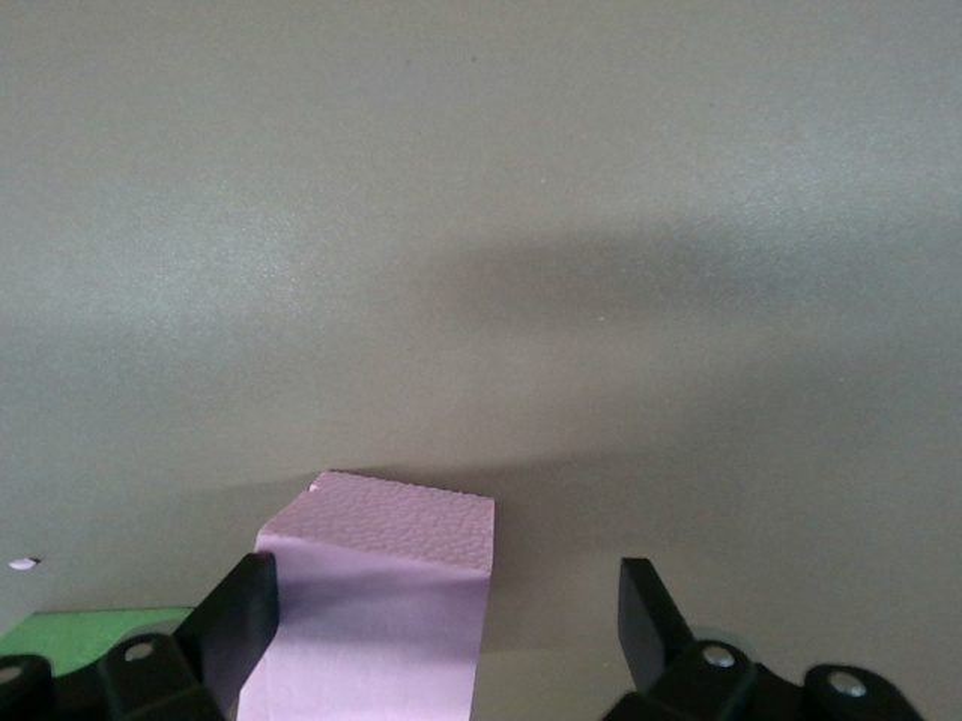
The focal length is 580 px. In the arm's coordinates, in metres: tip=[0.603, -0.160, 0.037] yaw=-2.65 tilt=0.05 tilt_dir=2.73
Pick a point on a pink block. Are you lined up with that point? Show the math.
Pink block: at (376, 594)
Where the gripper would land: (449, 587)
Offset right in the image ≈ -0.018 m
Offset up in the image ≈ 0.009 m
Image right, in the arm's axes = (cos(yaw), sin(yaw)) = (cos(-2.65), sin(-2.65)) = (-0.882, -0.472)
Image up, in the arm's axes = (-sin(yaw), cos(yaw)) = (0.472, -0.882)
Move = offset right × image right + offset up × image up = -0.018 × (-0.882, -0.472) + 0.009 × (0.472, -0.882) = (0.020, 0.001) m
Goal = tip + move = (0.603, -0.160) + (0.020, 0.001) = (0.623, -0.159) m
Length of the move = √(0.020² + 0.001²) = 0.02002 m
Lined up (within 0.02 m)? 0.02002 ≥ 0.02, so no
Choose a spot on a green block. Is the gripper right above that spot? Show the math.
Green block: at (74, 631)
Where the gripper would land: (449, 587)
Offset right in the image ≈ -0.127 m
Offset up in the image ≈ -0.027 m
Image right, in the arm's axes = (cos(yaw), sin(yaw)) = (cos(-2.65), sin(-2.65)) = (-0.882, -0.472)
Image up, in the arm's axes = (-sin(yaw), cos(yaw)) = (0.472, -0.882)
Move = offset right × image right + offset up × image up = -0.127 × (-0.882, -0.472) + (-0.027) × (0.472, -0.882) = (0.099, 0.084) m
Goal = tip + move = (0.603, -0.160) + (0.099, 0.084) = (0.702, -0.076) m
Length of the move = √(0.099² + 0.084²) = 0.130 m
Lined up (within 0.02 m)? 0.130 ≥ 0.02, so no
